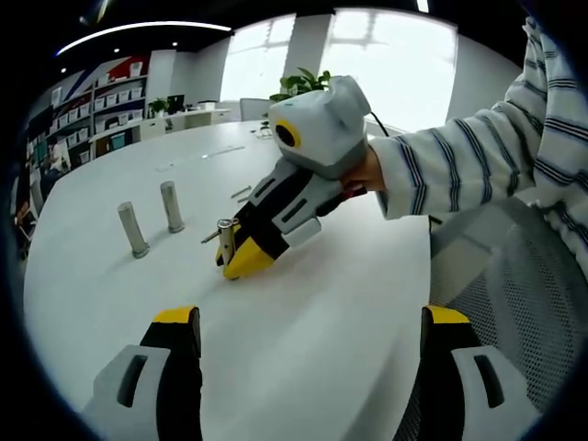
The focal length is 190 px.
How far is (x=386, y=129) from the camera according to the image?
2076 mm

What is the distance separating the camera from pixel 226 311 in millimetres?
150

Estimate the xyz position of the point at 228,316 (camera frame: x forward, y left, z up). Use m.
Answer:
(0.146, 0.069, -0.079)

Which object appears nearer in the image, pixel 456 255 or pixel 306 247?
pixel 306 247

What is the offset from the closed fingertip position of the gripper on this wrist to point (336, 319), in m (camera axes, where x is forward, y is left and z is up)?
(0.048, -0.024, -0.028)

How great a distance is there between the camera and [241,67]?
282.2 cm

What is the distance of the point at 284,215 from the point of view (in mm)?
164

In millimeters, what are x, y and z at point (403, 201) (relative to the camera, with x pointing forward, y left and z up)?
(191, -103, 25)

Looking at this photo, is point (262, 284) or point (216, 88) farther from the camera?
point (216, 88)

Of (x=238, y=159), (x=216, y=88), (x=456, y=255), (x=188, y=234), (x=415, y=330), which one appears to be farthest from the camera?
(x=216, y=88)

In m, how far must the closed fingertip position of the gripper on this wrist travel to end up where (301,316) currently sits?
0.052

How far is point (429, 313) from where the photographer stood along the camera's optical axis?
86mm

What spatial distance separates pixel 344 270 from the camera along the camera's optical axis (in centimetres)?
21.7

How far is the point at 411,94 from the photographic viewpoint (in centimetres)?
174.1

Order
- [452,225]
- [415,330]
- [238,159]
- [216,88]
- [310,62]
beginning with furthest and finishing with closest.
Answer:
[216,88] → [310,62] → [238,159] → [452,225] → [415,330]

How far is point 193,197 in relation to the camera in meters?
0.288

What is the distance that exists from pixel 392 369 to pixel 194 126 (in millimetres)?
3980

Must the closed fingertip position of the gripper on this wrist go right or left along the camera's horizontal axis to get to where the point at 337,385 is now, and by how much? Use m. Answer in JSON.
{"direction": "right", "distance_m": 0.020}

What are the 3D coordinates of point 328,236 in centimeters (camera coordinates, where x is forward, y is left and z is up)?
(26.5, -2.9, -1.6)

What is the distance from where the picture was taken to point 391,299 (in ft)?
0.625

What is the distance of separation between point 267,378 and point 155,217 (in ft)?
0.868

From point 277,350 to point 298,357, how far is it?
0.058 ft

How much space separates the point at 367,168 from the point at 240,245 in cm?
13.8

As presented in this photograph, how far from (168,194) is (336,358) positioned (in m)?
0.244

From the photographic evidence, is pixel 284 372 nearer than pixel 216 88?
Yes

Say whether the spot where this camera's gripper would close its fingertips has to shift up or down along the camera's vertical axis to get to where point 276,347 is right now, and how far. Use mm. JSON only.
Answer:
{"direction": "down", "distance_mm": 40}

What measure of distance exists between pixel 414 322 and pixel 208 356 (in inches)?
7.85
